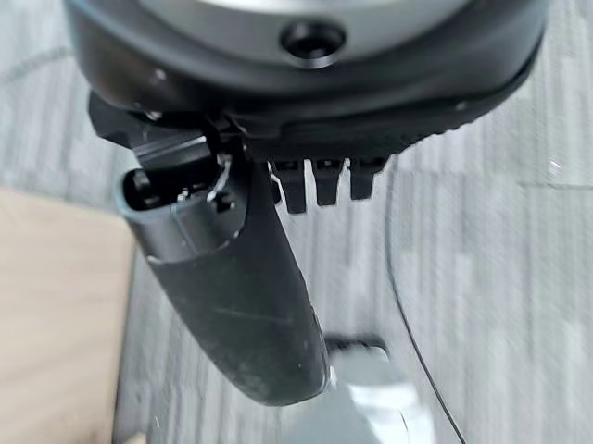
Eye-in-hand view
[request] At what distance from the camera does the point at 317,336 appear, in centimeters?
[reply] I'd estimate 10.8 cm.
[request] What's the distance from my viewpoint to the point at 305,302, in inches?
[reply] 3.8 in from the camera.
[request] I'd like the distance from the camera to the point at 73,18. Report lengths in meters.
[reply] 0.045 m, roughly.
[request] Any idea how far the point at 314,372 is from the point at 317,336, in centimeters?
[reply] About 1.3 cm, straight-line.
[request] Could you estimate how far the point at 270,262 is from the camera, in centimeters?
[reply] Maybe 8.2 cm.
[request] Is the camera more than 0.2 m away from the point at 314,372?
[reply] no
